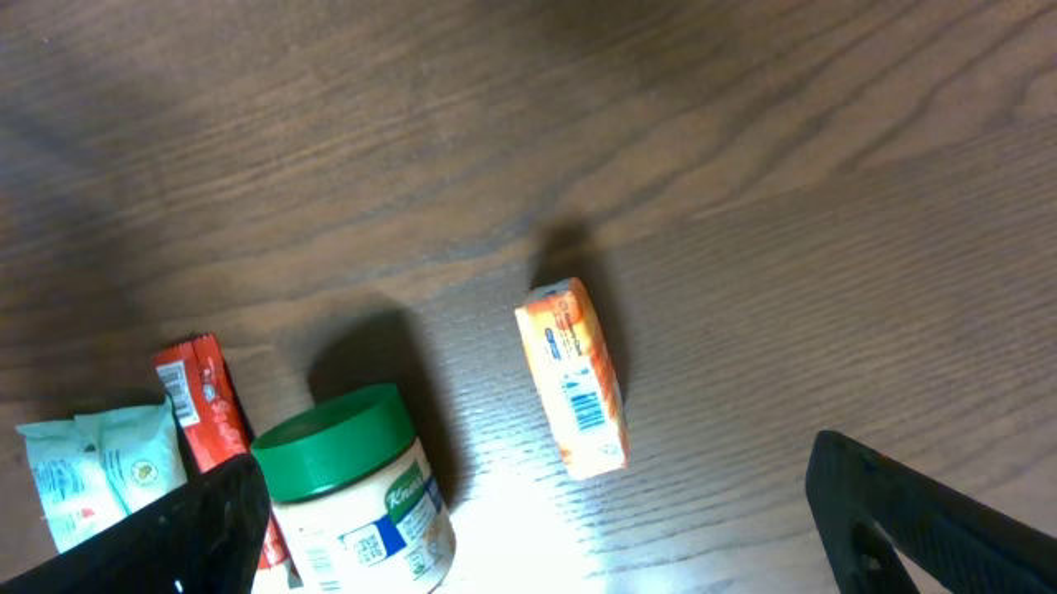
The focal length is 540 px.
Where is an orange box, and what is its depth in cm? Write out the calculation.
Pixel: (567, 353)
Endpoints: (539, 391), (611, 368)
Size in the image = √((611 - 539)² + (391 - 368)²) = 76 px
Actual size ≈ 3.1 cm
Distance from the camera = focal length · actual size / size in the image = 540 · 3.1 / 76 = 22.0 cm
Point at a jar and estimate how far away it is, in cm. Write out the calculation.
Pixel: (357, 504)
Endpoints: (284, 534), (431, 475)
Size in the image = √((431 - 284)² + (534 - 475)²) = 158 px
Actual size ≈ 6.2 cm
Distance from the camera = focal length · actual size / size in the image = 540 · 6.2 / 158 = 21.2 cm
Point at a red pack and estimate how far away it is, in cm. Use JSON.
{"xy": [189, 363], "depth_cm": 26.7}
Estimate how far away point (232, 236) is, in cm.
26.4
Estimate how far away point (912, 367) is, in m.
0.25
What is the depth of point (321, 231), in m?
0.26
